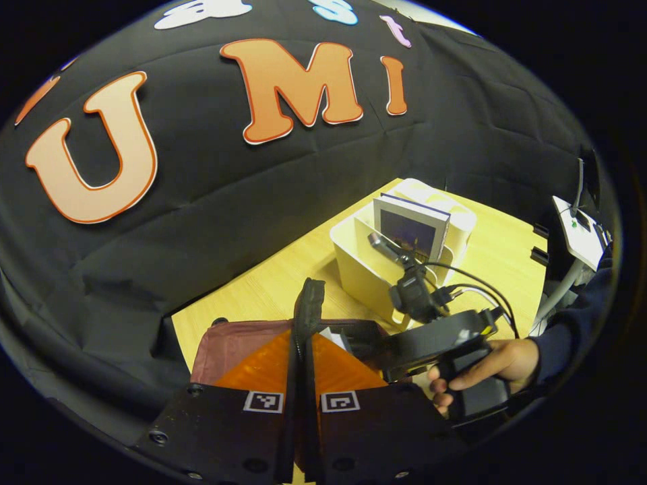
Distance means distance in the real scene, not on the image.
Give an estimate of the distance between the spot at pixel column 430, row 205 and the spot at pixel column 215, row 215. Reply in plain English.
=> About 54.5 cm apart.
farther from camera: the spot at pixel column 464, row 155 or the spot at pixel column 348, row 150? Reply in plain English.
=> The spot at pixel column 464, row 155 sits farther back.
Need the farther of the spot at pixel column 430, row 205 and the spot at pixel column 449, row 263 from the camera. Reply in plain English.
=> The spot at pixel column 430, row 205 is farther.
